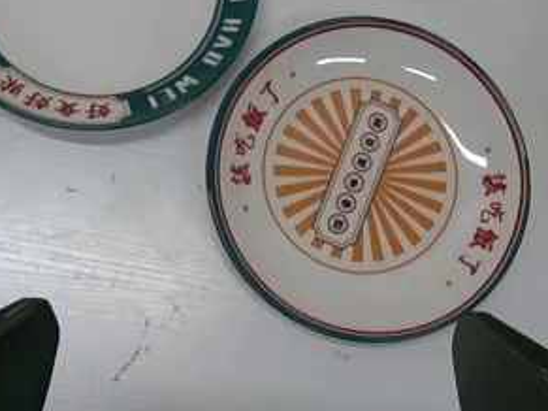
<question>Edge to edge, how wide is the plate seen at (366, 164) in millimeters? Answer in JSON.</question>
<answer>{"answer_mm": 197}</answer>
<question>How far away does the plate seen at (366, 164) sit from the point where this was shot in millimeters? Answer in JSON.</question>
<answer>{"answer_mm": 460}</answer>
